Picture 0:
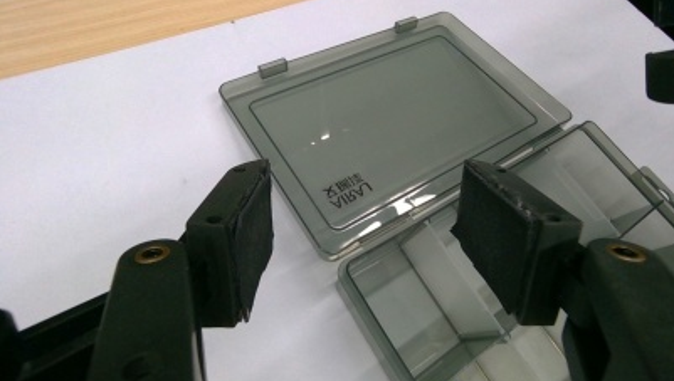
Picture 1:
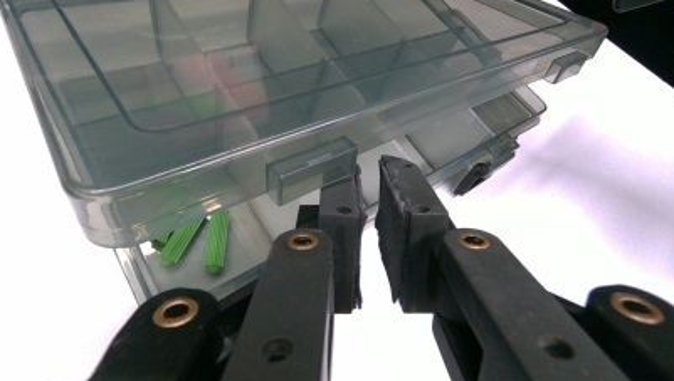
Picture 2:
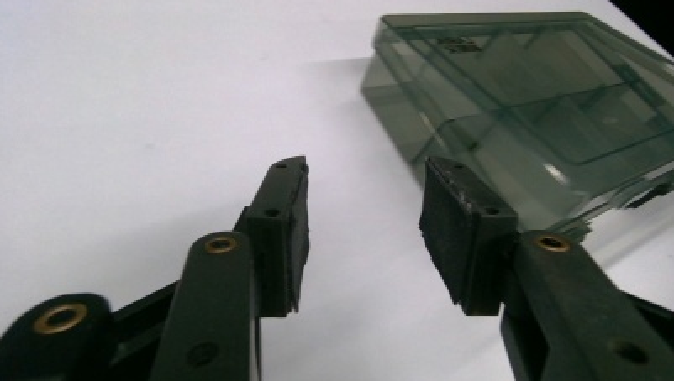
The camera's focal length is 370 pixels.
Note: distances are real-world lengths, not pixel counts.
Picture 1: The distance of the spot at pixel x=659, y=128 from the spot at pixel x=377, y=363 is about 322 millimeters.
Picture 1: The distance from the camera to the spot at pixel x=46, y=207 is 134 millimeters.
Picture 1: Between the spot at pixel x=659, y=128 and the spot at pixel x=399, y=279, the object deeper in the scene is the spot at pixel x=659, y=128.
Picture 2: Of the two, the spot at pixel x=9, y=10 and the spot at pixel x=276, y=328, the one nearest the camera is the spot at pixel x=276, y=328.
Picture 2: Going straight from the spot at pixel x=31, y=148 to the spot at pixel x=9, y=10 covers 89 millimeters.
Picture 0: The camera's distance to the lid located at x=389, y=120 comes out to 252 millimeters.
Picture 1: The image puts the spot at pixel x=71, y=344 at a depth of 116 millimeters.
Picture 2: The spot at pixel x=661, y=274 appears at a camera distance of 216 millimeters.
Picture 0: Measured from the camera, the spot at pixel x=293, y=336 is 188 millimeters away.
